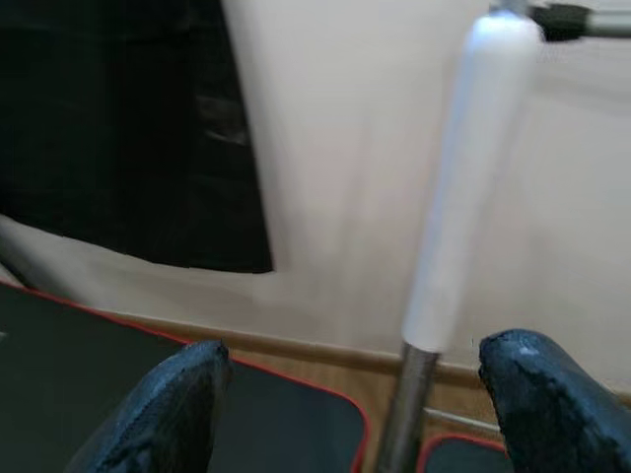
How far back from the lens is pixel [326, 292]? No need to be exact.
81 centimetres
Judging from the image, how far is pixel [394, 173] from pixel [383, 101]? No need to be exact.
11 centimetres
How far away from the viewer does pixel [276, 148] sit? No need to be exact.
56 centimetres
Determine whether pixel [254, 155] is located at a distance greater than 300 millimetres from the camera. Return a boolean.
True
